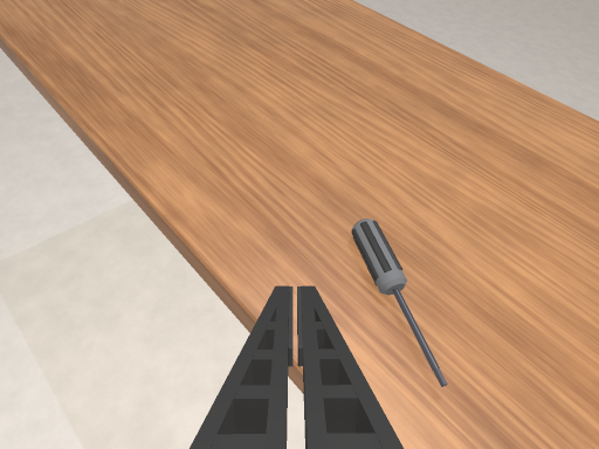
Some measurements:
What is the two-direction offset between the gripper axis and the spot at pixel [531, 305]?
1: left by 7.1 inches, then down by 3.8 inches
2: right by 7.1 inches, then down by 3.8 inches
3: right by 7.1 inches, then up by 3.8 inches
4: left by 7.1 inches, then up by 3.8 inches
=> 2: right by 7.1 inches, then down by 3.8 inches
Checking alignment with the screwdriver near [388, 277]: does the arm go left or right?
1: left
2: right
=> 2: right
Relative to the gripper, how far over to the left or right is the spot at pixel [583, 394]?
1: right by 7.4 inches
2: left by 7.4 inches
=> 1: right by 7.4 inches
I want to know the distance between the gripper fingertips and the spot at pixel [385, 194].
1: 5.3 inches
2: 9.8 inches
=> 2: 9.8 inches
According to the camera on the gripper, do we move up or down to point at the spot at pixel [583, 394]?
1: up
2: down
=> 2: down
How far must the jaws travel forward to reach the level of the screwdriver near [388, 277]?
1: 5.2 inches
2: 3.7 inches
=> 1: 5.2 inches
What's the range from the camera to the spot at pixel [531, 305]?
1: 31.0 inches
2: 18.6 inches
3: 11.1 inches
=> 3: 11.1 inches
